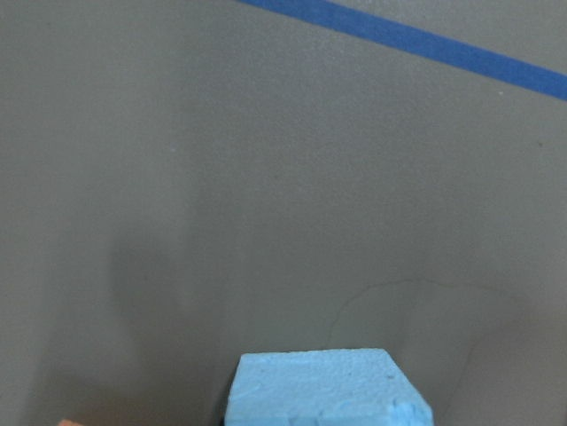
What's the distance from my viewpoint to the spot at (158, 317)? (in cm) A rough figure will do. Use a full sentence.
The range from the camera to the spot at (158, 317) is 17 centimeters.
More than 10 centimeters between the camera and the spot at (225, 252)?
Yes.
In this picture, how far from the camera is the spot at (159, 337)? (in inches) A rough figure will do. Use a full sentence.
The camera sees the spot at (159, 337) at a depth of 7 inches.
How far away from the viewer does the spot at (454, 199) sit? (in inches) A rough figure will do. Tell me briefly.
The depth of the spot at (454, 199) is 7 inches.
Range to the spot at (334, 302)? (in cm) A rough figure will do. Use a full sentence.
In camera coordinates, the spot at (334, 302) has a depth of 17 centimeters.
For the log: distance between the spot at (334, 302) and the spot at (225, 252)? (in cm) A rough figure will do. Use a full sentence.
The vector from the spot at (334, 302) to the spot at (225, 252) has a length of 5 centimeters.
